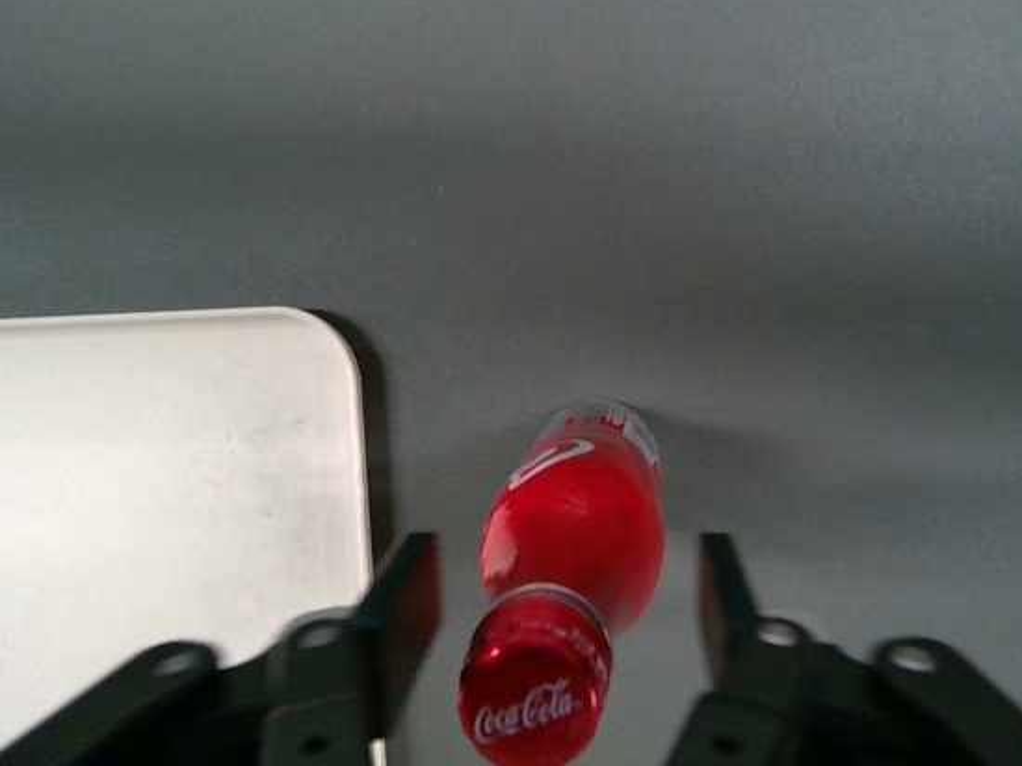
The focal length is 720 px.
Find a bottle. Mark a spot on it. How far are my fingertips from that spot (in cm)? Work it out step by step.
Where the fingertips would meet: pixel (558, 567), depth ≈ 15.5 cm
Bottle: pixel (571, 551), depth ≈ 16.1 cm
Forward = object depth − fingertip depth = 16.1 − 15.5 = 0.6 cm
Right of the fingertips ≈ 0.3 cm
Down from the fingertips ≈ -0.2 cm
Straight-line distance = √(forward² + right² + down²) = √(0.6² + 0.3² + (-0.2)²) = 0.7 cm
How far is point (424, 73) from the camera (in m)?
0.30
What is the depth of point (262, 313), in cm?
30.2
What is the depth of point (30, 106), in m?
0.30
